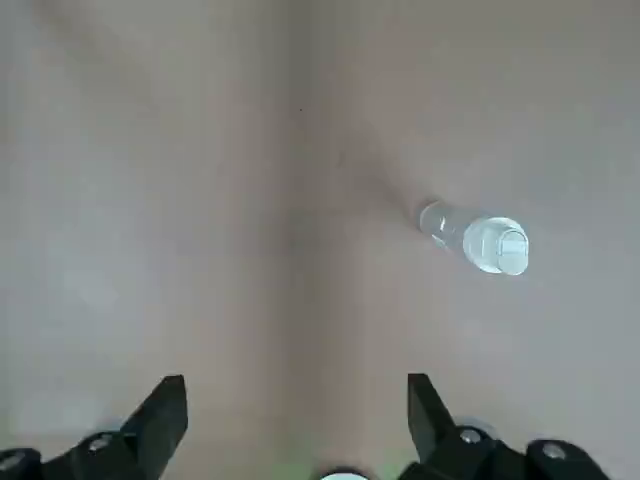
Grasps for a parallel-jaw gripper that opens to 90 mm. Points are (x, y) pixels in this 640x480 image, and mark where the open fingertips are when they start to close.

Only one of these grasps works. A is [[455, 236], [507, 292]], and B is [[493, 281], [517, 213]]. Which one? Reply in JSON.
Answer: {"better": "B", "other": "slips"}

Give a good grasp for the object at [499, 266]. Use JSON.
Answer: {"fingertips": [[480, 273], [517, 215]]}

